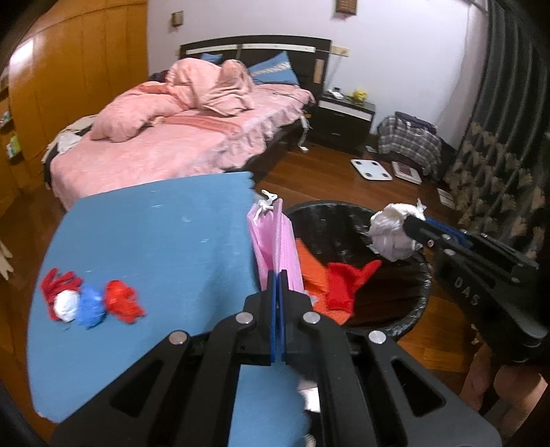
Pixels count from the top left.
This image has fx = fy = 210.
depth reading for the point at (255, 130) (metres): 1.1
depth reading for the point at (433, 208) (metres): 1.3
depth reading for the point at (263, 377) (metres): 0.2
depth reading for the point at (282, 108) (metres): 1.3
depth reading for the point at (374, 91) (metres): 1.6
